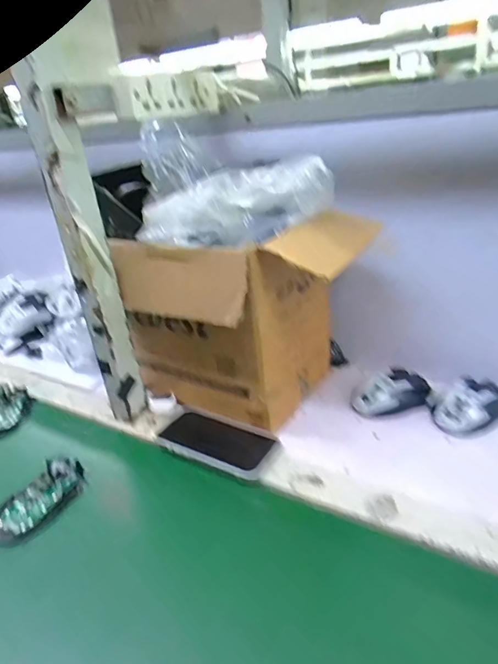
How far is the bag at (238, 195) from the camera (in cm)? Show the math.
Edges: (143, 173), (333, 192)
Actual span ≈ 22.3 cm
Apparent span = √((333 - 143)² + (192 - 173)²) = 191 px
Focal length ≈ 430 px
Depth = focal length × actual span / apparent span = 430 × 22.3 / 191 = 50.2 cm
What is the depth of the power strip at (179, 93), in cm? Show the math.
Edges: (130, 99), (217, 90)
Actual span ≈ 11.2 cm
Apparent span = √((217 - 130)² + (99 - 90)²) = 87 px
Depth = focal length × actual span / apparent span = 430 × 11.2 / 87 = 55.4 cm
